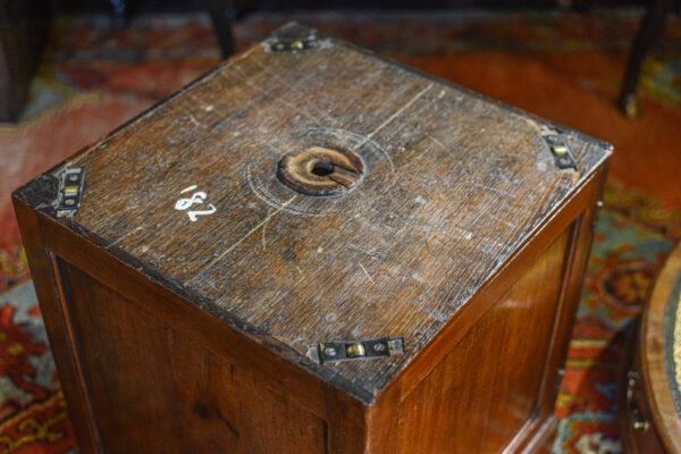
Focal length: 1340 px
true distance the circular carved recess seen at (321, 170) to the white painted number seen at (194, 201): 0.14 m
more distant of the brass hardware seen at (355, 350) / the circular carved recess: the circular carved recess
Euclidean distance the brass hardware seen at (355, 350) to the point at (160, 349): 0.22 m
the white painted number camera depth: 1.24 m
